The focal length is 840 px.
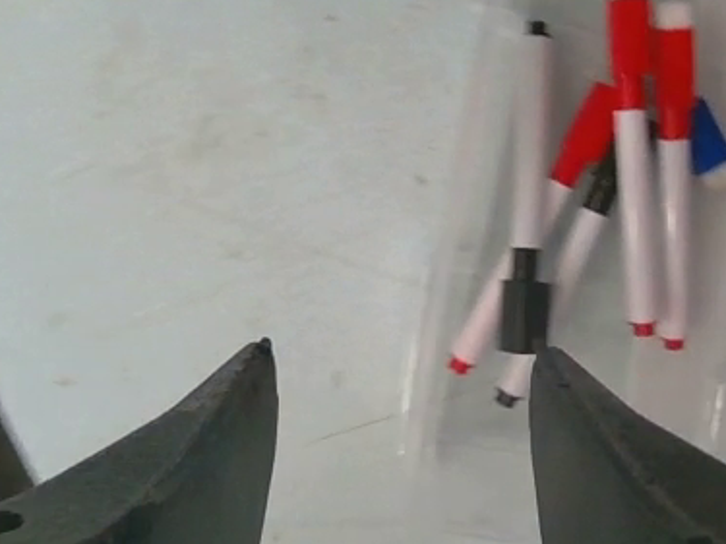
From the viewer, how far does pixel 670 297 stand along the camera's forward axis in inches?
10.77

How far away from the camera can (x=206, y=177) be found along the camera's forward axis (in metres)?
0.285

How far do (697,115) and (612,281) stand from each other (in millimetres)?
65

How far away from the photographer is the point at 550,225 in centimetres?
27.6

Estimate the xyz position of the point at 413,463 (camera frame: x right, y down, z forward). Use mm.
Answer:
(19, 69, 303)

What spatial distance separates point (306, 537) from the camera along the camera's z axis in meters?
0.309

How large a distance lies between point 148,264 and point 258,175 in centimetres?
4.9

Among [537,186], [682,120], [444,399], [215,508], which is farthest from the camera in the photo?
[444,399]

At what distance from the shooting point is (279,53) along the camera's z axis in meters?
0.277

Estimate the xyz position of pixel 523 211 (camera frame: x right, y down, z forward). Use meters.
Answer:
(0.053, -0.020, 0.271)

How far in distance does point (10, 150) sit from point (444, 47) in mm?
149

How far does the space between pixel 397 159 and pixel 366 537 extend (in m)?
0.138

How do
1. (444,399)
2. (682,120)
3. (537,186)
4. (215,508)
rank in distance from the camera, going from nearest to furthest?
1. (215,508)
2. (682,120)
3. (537,186)
4. (444,399)

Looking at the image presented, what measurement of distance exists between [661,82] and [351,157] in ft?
0.335

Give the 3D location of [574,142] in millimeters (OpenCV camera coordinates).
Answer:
(67, -41, 262)

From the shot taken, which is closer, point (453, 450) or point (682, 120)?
point (682, 120)

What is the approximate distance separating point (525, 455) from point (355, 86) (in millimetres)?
145

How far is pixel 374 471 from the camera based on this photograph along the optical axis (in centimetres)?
30.3

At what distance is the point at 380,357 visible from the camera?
0.969ft

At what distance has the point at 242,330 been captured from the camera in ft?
0.966

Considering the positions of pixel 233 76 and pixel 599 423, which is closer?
pixel 599 423

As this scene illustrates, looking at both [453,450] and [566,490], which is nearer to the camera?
[566,490]

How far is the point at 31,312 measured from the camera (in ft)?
0.967
